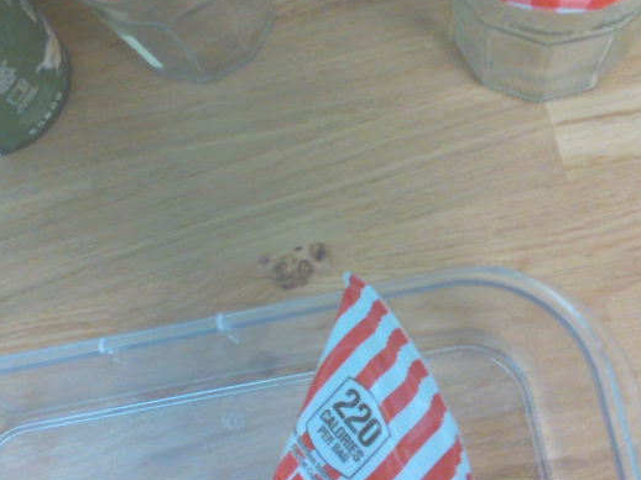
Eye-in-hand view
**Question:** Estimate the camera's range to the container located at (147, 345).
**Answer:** 242 millimeters

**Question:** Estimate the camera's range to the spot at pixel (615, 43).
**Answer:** 271 millimeters

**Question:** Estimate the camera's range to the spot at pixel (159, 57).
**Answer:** 316 millimeters

